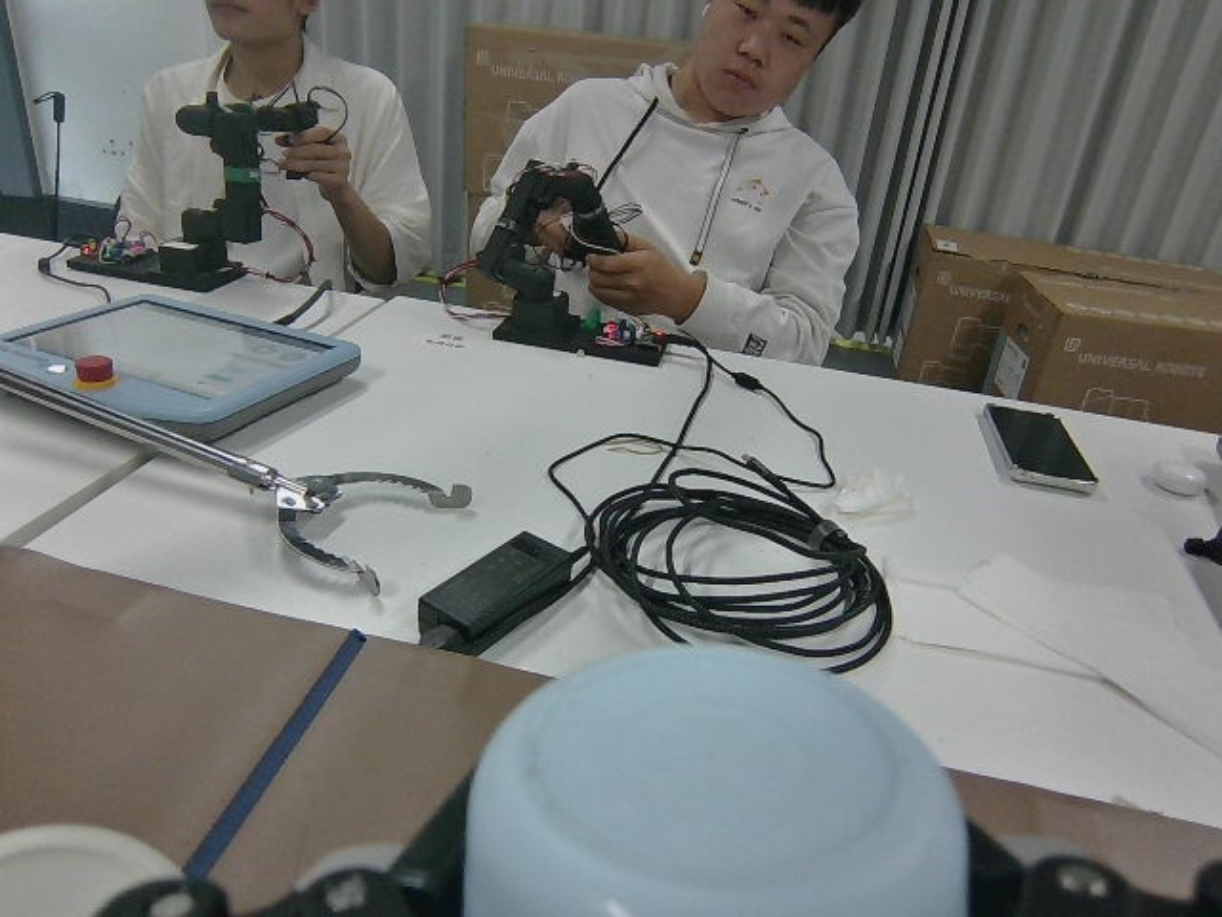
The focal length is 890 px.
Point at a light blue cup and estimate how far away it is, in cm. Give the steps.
Location: (676, 782)
Edge pixels: (474, 782), (949, 782)
Size in the image = 949 − 474 = 475 px
True size ≈ 6.7 cm
Depth = focal length × true size ÷ size in the image = 890 × 6.7 ÷ 475 = 12.6 cm
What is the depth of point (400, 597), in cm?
60.5
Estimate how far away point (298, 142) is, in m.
1.160
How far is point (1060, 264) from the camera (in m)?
2.708
